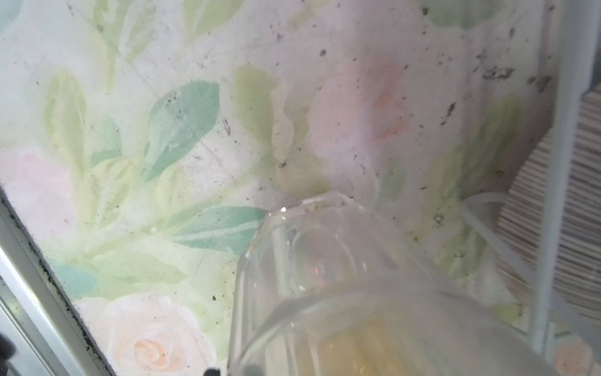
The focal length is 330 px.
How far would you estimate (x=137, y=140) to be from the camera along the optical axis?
12.8 centimetres

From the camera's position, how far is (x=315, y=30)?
0.131m

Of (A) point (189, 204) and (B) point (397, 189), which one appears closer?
(A) point (189, 204)

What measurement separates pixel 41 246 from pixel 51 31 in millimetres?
91

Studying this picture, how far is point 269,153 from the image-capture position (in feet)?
0.476

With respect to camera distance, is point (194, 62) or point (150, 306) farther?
point (150, 306)

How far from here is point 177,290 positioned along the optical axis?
6.30 inches

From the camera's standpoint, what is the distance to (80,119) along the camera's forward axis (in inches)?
4.69

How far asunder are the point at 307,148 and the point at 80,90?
0.096 meters

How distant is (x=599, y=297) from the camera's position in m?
0.131

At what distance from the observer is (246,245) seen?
0.159m

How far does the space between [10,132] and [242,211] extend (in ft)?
0.338

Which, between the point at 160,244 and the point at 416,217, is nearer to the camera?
the point at 160,244

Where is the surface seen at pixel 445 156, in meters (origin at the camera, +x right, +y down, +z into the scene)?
(0.063, -0.013, 0.166)

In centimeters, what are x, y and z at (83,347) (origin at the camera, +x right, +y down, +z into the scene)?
(-12.3, 8.5, 16.3)

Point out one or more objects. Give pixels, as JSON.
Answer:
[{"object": "clear glass", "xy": [357, 295]}]

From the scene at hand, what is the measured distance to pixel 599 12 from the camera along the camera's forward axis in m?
0.154

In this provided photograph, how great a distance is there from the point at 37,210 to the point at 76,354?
0.087 meters
